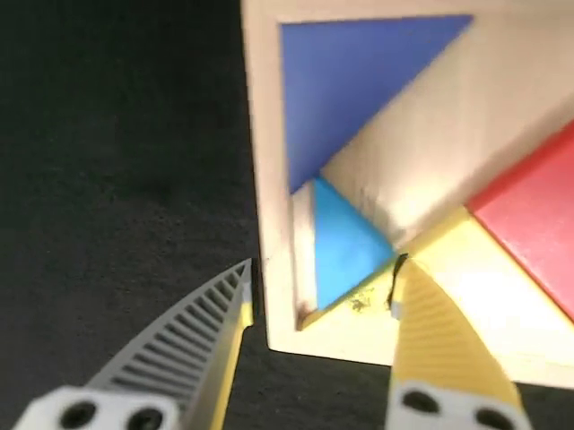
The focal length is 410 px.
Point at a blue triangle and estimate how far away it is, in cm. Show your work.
Pixel: (352, 248)
Edge pixels: (314, 243), (387, 242)
Apparent size = √((387 − 314)² + (243 − 242)²) = 73 px
Actual size ≈ 2.3 cm
Distance = focal length × actual size ÷ apparent size = 410 × 2.3 ÷ 73 = 12.9 cm
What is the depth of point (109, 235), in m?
0.159
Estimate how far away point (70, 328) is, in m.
0.187
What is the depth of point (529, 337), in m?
0.132
